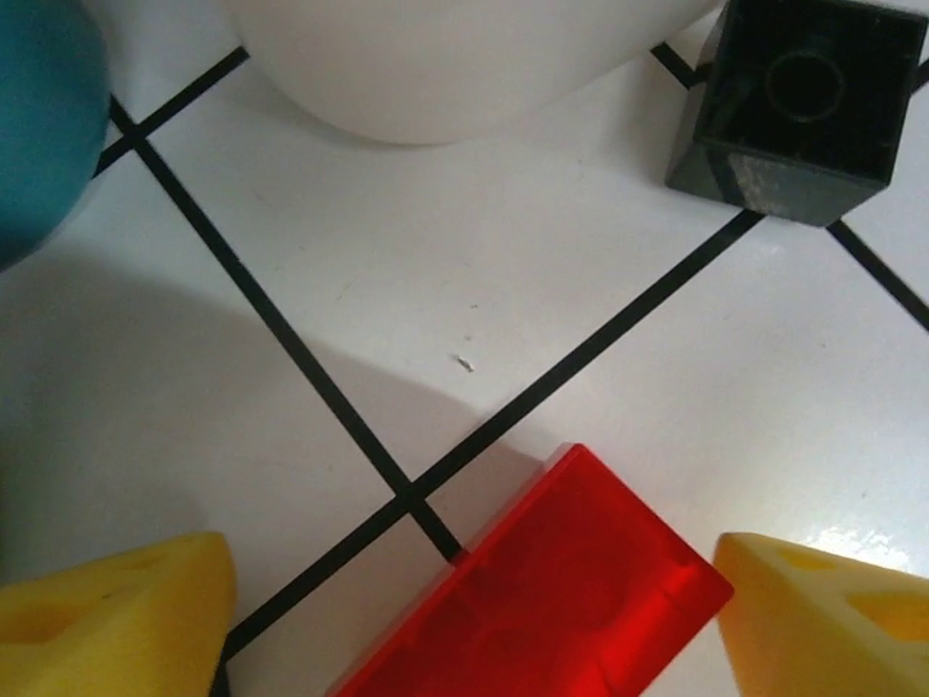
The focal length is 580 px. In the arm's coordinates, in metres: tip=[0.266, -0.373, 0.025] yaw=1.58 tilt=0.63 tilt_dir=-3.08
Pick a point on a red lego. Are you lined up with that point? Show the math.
Red lego: at (552, 574)
Where the gripper would land if it went straight down: (470, 560)
Gap right in the image ≈ 0.012 m
Gap up in the image ≈ -0.001 m
Image right, in the arm's axes = (cos(yaw), sin(yaw)) = (cos(1.58), sin(1.58)) = (-0.009, 1.000)
Image up, in the arm's axes = (-sin(yaw), cos(yaw)) = (-1.000, -0.009)
Move = gap right · image right + gap up · image up = 0.012 · (-0.009, 1.000) + (-0.001) · (-1.000, -0.009) = (0.001, 0.012) m
Target = tip + move = (0.266, -0.373) + (0.001, 0.012) = (0.267, -0.361) m
Distance to move = √(0.001² + 0.012²) = 0.012 m
Lined up (within 0.02 m)? 0.012 < 0.02, so yes
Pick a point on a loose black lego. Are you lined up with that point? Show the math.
Loose black lego: at (791, 102)
Where the gripper would land if it went straight down: (470, 560)
Gap right in the image ≈ 0.053 m
Gap up in the image ≈ 0.075 m
Image right, in the arm's axes = (cos(yaw), sin(yaw)) = (cos(1.58), sin(1.58)) = (-0.009, 1.000)
Image up, in the arm's axes = (-sin(yaw), cos(yaw)) = (-1.000, -0.009)
Move = gap right · image right + gap up · image up = 0.053 · (-0.009, 1.000) + 0.075 · (-1.000, -0.009) = (-0.075, 0.052) m
Target = tip + move = (0.266, -0.373) + (-0.075, 0.052) = (0.191, -0.321) m
Distance to move = √((-0.075)² + 0.052²) = 0.091 m
Lined up (within 0.02 m)? 0.091 ≥ 0.02, so no
